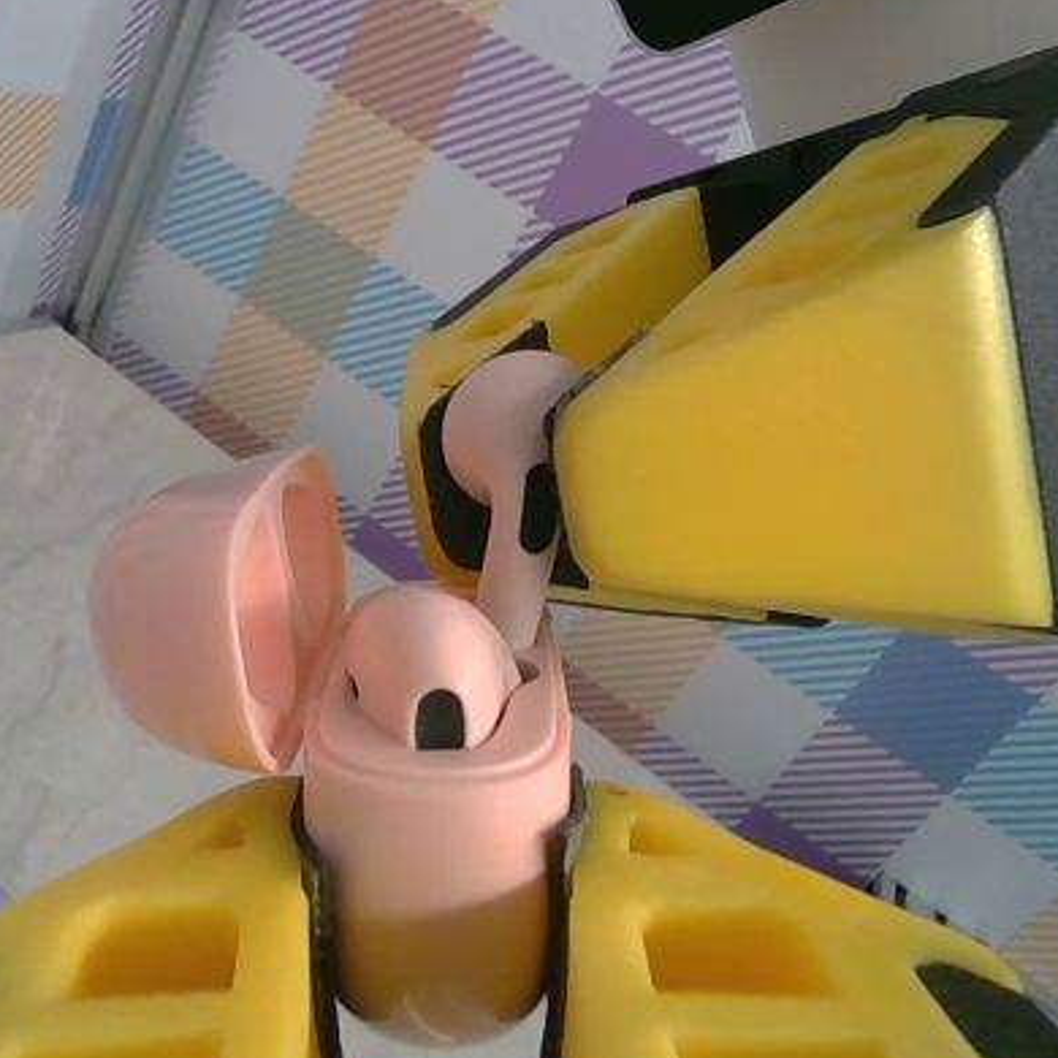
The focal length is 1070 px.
- narrower than 1 in, the earbud seen at (429, 665)? Return JSON.
- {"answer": true}
- Give me the depth of the lid seen at (218, 590). [inches] Roughly is fine. Return JSON.
- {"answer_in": 3}
- How far away does the earbud seen at (429, 665) sit from the point where this was shot in inches? Roughly is fine. Return JSON.
- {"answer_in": 3}
